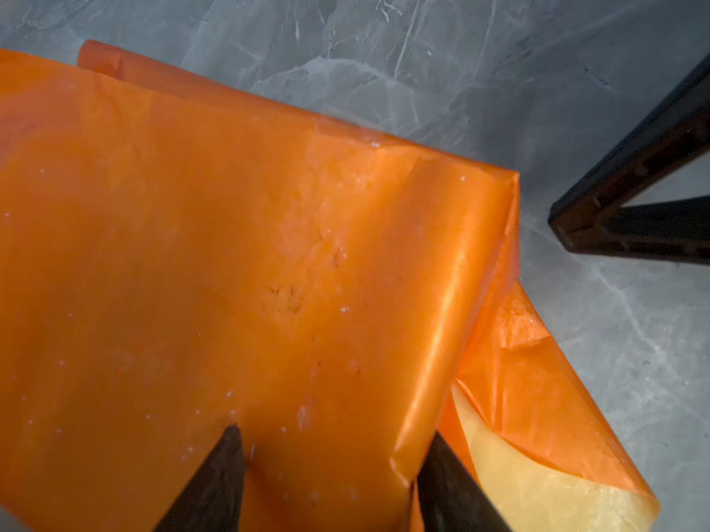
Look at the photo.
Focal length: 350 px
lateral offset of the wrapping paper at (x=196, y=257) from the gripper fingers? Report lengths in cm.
Probably 4.2 cm to the left.
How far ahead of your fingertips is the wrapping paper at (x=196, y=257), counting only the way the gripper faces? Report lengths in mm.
Roughly 32 mm ahead of the tips.
